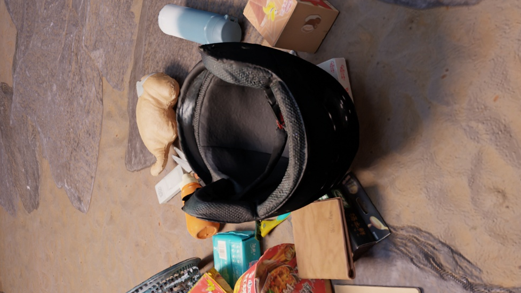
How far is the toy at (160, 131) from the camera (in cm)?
108.8
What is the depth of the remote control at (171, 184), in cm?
110.7
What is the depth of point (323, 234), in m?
0.701
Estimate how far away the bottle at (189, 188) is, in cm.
100.6
